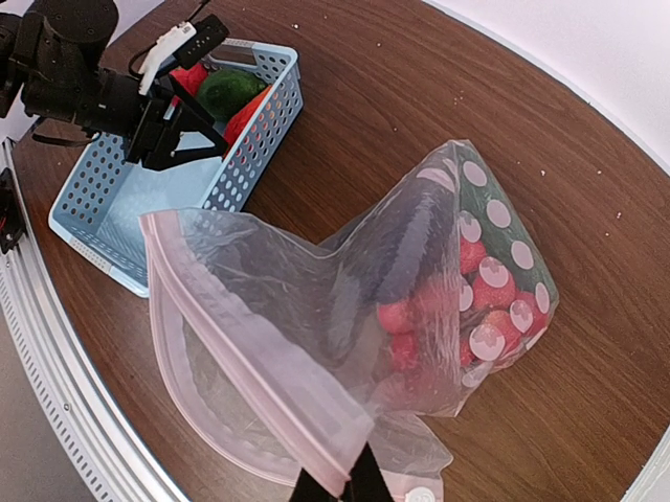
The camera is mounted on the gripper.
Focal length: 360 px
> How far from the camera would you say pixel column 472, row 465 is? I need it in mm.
Close to 281mm.
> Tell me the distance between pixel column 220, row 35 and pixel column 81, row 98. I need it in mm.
Somewhere around 131mm.
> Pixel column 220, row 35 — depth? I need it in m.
About 0.259m from the camera.
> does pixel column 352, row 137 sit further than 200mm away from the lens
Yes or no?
yes
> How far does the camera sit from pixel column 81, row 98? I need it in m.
Looks like 0.216m.
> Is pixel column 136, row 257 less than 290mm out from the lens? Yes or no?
no
